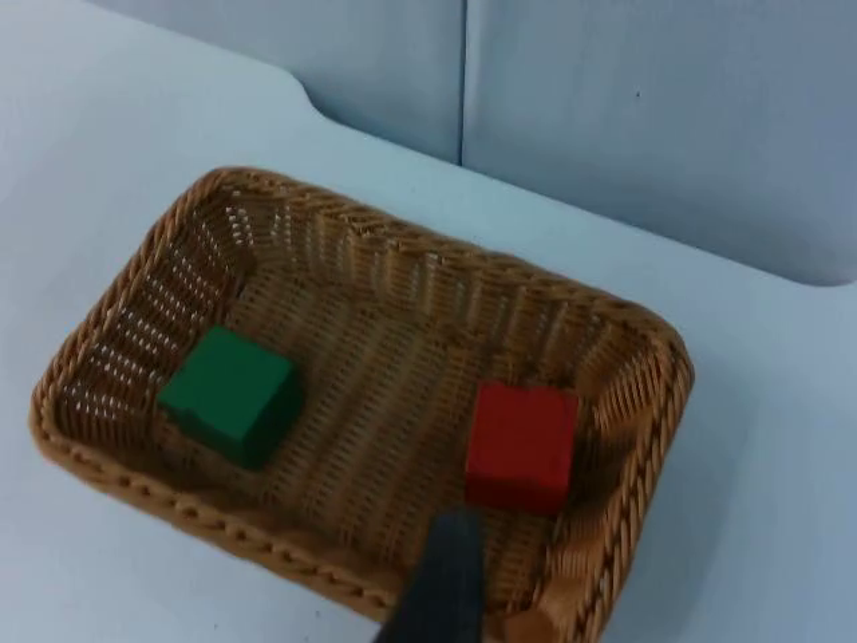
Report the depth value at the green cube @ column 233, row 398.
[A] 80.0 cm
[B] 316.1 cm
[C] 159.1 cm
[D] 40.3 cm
[D] 40.3 cm
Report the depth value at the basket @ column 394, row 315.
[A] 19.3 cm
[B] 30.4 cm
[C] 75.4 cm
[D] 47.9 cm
[D] 47.9 cm
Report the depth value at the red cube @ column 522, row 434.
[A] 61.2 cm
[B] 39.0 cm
[B] 39.0 cm
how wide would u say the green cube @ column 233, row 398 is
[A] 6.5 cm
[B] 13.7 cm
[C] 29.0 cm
[A] 6.5 cm
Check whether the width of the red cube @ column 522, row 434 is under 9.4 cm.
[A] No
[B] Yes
[B] Yes
